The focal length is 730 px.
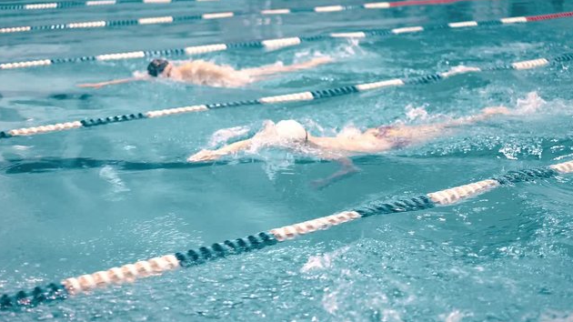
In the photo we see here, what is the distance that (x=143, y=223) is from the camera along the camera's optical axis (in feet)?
12.0

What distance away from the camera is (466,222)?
11.8ft

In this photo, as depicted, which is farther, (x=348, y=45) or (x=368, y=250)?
(x=348, y=45)

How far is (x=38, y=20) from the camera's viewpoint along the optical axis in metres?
8.95

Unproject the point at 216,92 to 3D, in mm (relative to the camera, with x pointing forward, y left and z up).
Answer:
(5951, 574, 560)

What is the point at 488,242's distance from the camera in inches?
133

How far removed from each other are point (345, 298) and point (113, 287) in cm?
94

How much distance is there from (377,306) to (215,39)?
17.9 ft

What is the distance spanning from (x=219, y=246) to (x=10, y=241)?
99cm

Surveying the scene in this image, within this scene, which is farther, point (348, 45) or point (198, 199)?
point (348, 45)

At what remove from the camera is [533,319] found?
280cm

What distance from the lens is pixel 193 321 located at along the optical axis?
9.18ft

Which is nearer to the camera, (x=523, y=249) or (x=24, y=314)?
(x=24, y=314)

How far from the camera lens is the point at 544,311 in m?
2.84

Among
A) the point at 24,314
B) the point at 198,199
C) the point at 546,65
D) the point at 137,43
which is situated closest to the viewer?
the point at 24,314

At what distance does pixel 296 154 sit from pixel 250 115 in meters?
1.08

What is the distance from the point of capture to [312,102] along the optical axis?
5675 millimetres

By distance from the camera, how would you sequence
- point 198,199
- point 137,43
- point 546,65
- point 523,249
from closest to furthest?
point 523,249 < point 198,199 < point 546,65 < point 137,43

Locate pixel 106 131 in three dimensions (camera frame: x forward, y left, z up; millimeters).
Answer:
(5046, 1241, 204)

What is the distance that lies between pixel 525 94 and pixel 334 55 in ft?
6.49

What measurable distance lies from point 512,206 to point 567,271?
68cm

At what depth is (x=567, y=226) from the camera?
3475 mm

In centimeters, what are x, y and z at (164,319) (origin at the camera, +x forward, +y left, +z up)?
(279, 47, -61)
